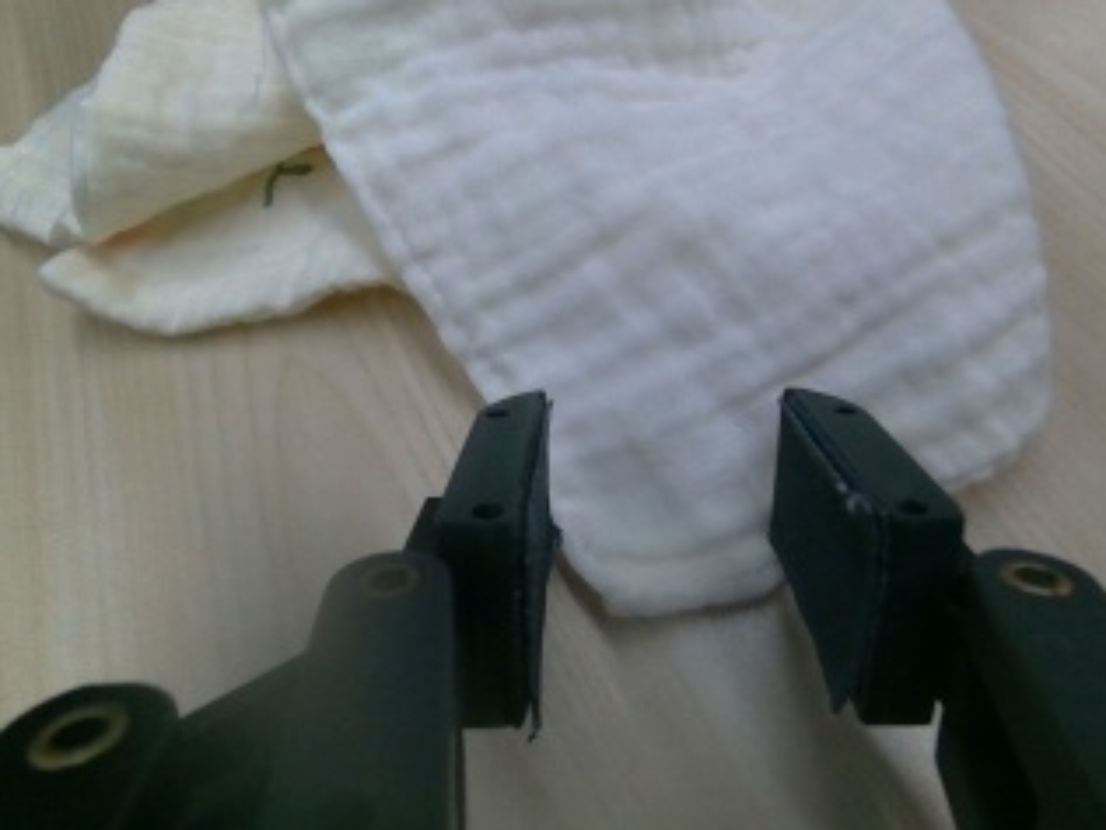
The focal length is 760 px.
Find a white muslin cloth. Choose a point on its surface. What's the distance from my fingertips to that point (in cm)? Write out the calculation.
Where the fingertips would meet: pixel (657, 453), depth ≈ 11.2 cm
White muslin cloth: pixel (687, 183), depth ≈ 12.6 cm
Forward = object depth - fingertip depth = 12.6 - 11.2 = 1.4 cm
Right of the fingertips ≈ 0.6 cm
Down from the fingertips ≈ -4.4 cm
Total distance = sqrt(forward^2 + right^2 + down^2) = sqrt(1.4^2 + 0.6^2 + (-4.4)^2) = 4.7 cm
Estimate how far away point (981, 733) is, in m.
0.063
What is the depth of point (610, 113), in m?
0.135
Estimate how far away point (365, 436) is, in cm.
12.4
